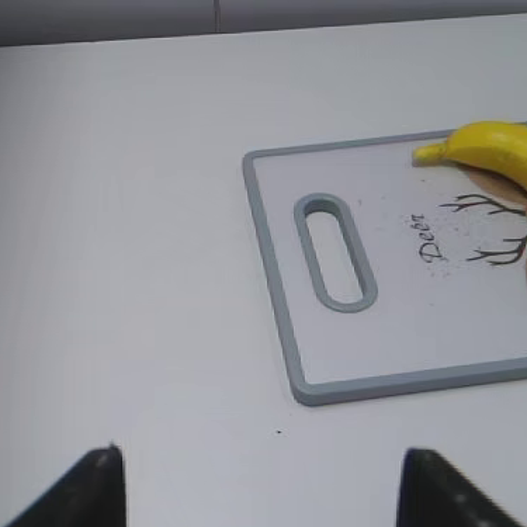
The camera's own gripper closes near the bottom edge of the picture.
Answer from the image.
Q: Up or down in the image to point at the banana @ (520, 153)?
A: up
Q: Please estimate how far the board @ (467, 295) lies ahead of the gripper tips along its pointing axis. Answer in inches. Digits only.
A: 12.3
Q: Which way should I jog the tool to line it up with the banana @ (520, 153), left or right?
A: right
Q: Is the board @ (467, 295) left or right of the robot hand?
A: right
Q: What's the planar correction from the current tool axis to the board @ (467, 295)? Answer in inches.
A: right 5.3, down 2.7
